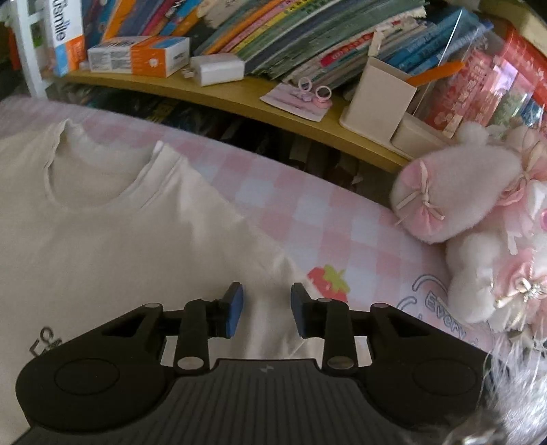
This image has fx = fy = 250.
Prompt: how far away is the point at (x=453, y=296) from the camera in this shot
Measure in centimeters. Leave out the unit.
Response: 17

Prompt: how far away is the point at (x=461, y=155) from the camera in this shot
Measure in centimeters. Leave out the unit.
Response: 16

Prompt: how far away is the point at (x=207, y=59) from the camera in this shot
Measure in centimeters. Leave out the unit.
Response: 23

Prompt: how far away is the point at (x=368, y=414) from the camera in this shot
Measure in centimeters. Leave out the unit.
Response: 4

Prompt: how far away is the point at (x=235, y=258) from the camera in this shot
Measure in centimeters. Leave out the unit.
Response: 17

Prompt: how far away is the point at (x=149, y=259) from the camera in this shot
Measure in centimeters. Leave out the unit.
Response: 16

